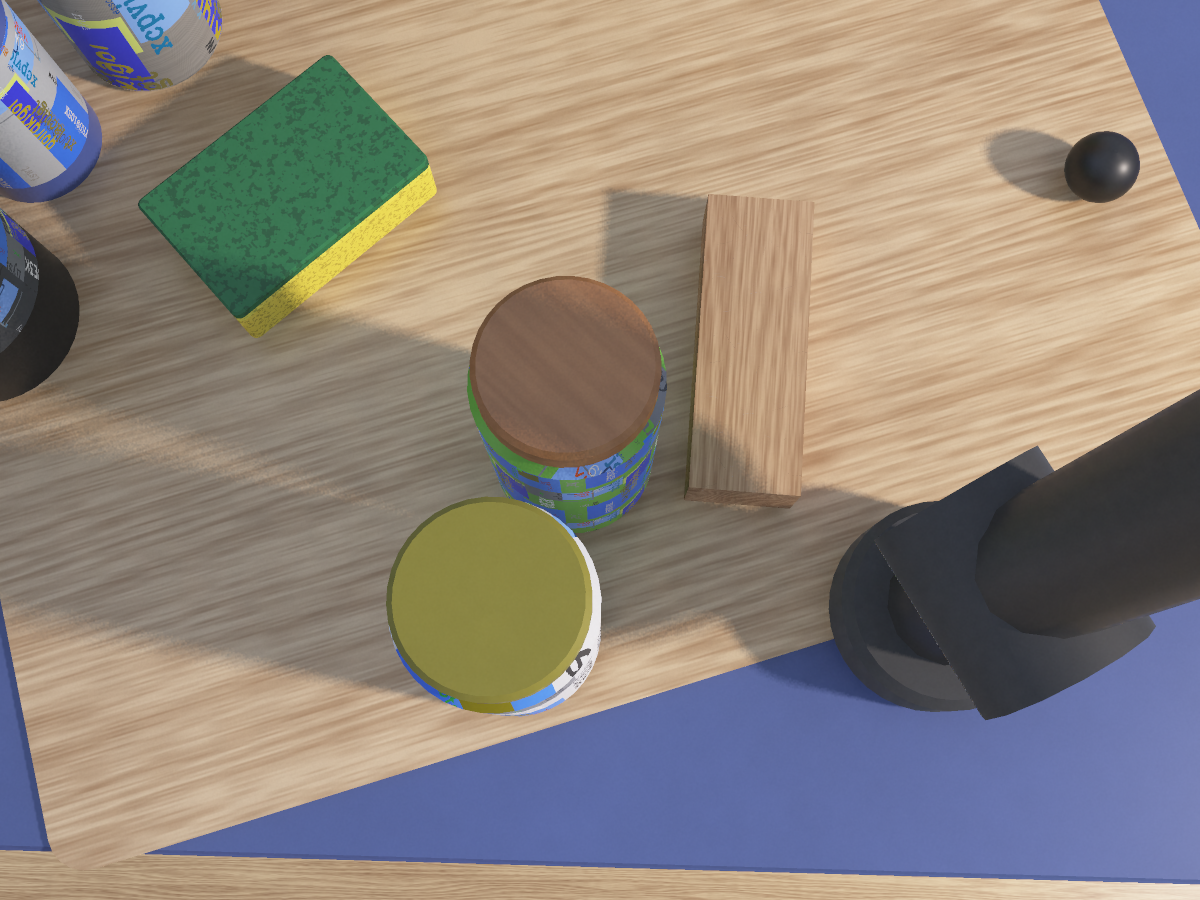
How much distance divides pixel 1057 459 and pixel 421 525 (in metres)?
0.287

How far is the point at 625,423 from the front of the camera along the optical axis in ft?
1.249

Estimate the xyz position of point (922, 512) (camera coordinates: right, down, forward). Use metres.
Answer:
(0.100, 0.019, 0.383)

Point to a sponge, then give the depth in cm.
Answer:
(291, 195), 51.0 cm

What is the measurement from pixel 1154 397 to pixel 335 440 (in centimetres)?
34.8

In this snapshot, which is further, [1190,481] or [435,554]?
[435,554]

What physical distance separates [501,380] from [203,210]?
19.8 cm

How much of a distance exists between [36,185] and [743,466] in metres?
0.324

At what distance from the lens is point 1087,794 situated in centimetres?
49.2

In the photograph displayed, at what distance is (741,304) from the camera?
0.504 metres

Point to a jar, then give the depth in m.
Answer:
(569, 398), 0.382 m

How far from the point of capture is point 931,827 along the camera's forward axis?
0.489 meters

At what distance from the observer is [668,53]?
1.838 ft

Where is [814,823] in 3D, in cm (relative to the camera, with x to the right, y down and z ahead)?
(8.5, 14.8, 48.9)

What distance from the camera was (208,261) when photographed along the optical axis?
0.503m

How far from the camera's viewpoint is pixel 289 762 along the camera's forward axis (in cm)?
49.2

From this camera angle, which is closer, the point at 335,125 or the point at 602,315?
the point at 602,315

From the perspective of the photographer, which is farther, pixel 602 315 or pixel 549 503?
pixel 549 503

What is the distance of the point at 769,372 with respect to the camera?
0.498 meters
